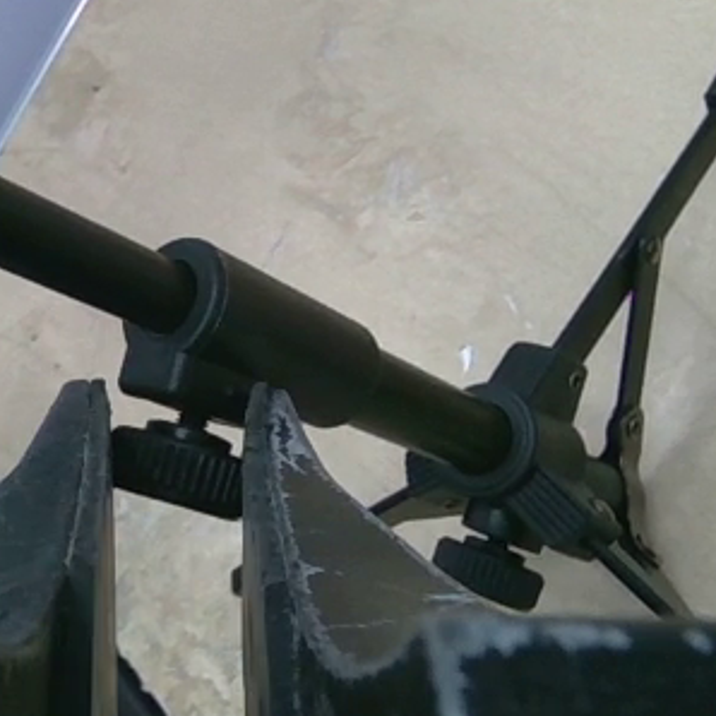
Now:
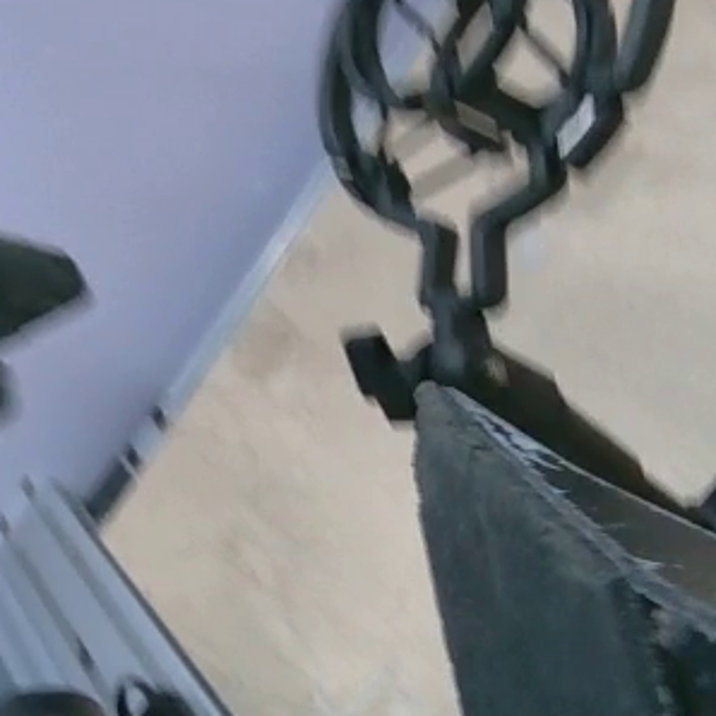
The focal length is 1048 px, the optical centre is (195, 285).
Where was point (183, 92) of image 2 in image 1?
out of view
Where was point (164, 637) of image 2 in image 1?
out of view
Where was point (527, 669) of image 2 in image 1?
on the gripper
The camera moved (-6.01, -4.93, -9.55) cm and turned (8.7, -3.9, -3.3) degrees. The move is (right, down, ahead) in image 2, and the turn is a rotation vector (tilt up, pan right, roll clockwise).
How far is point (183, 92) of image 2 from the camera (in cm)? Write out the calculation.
In image 1: out of view, so can't triangulate
Estimated depth ≈ 62.9 cm
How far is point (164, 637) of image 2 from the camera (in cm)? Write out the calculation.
In image 1: out of view, so can't triangulate
Estimated depth ≈ 53.3 cm
